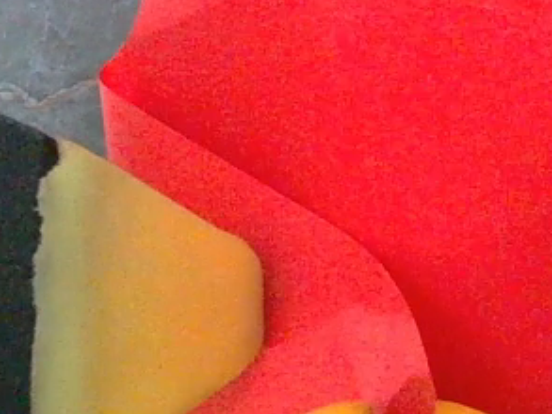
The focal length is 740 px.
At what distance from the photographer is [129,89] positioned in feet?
0.435

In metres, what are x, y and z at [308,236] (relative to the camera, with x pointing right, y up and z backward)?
(0.005, -0.004, -0.107)

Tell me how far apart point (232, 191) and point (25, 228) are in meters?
0.045

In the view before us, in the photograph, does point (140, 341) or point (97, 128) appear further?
point (97, 128)

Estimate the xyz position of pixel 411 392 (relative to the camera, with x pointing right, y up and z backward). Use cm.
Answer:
(1.7, -2.3, -9.1)

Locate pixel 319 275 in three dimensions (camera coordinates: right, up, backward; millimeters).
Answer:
(6, -10, -105)

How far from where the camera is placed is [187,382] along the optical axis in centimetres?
8.8

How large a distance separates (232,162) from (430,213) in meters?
0.035

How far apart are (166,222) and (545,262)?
45mm

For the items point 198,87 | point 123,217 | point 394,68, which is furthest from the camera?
point 198,87

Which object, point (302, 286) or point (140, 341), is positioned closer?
point (140, 341)

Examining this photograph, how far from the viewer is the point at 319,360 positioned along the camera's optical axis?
103mm

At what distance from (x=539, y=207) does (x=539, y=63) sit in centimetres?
1.8

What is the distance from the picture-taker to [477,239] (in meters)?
0.092

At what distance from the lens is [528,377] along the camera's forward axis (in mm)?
87

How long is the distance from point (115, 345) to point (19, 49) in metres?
0.097

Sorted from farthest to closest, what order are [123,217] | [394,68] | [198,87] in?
[198,87], [394,68], [123,217]

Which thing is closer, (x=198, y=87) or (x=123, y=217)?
(x=123, y=217)

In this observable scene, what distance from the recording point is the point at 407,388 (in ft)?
0.302

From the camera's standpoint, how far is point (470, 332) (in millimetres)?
91

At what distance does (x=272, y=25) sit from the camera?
115 mm

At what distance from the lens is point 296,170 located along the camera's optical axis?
110 millimetres
